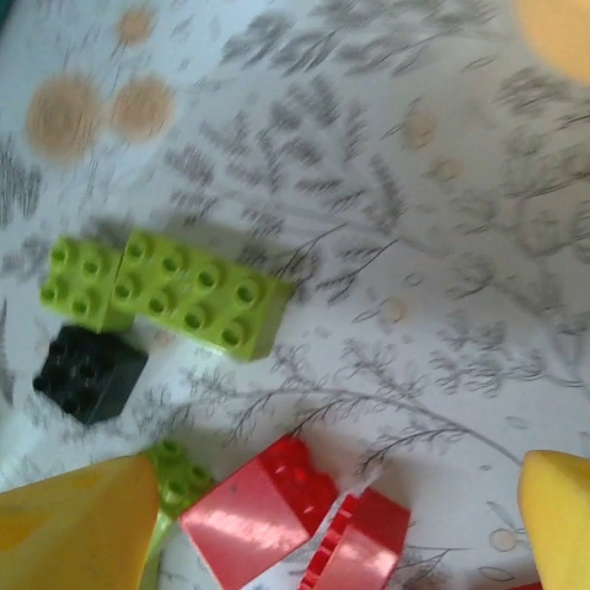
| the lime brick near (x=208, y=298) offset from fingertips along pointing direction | 8.9 centimeters |
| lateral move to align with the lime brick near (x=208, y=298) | left by 4.6 centimeters |
